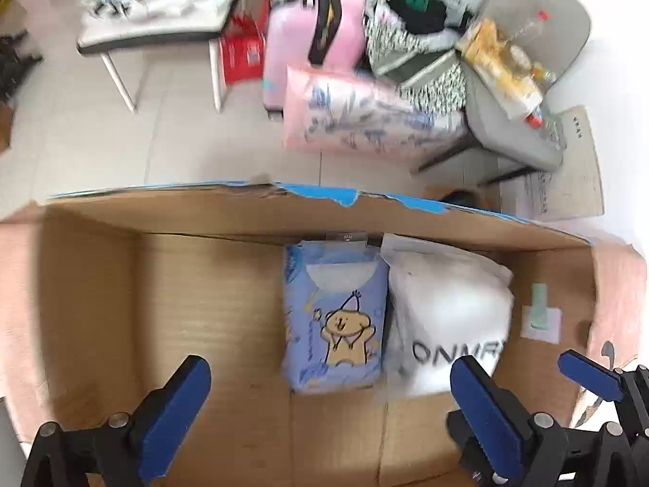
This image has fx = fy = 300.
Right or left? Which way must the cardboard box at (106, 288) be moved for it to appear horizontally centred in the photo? right
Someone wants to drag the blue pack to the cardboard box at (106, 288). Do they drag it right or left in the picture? left
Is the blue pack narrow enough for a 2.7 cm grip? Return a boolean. false
